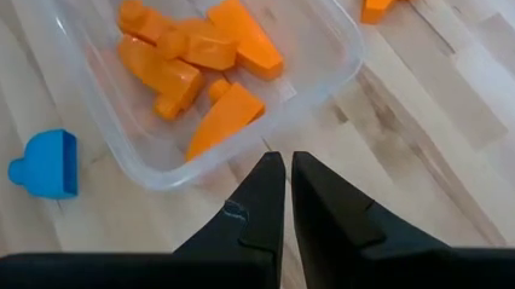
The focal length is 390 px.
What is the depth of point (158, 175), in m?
0.250
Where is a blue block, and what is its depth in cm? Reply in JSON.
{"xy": [45, 172], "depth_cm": 37.1}
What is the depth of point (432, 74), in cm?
42.3
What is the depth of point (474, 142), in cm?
39.6
